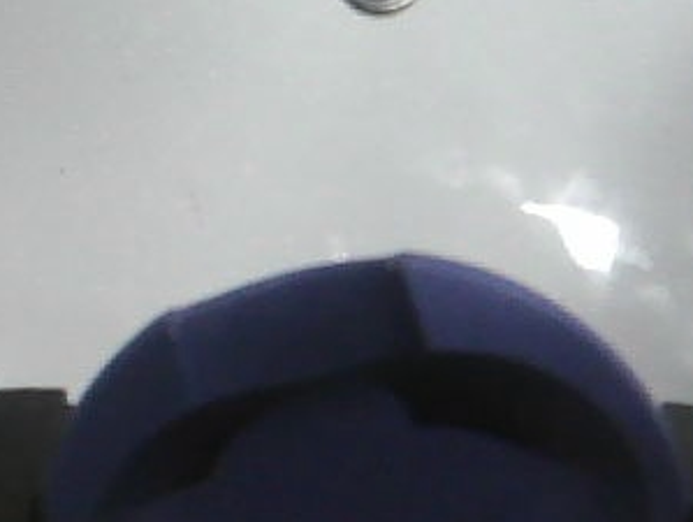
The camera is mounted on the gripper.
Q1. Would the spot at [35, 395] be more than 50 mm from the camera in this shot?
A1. Yes

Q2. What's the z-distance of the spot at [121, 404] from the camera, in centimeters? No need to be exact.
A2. It's 9 cm away.

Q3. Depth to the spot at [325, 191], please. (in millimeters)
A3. The depth is 314 mm.

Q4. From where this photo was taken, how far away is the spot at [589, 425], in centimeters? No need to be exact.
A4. About 9 cm from the camera.

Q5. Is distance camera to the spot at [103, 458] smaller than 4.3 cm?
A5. No

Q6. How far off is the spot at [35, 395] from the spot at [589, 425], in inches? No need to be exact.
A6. Just about 2 in.

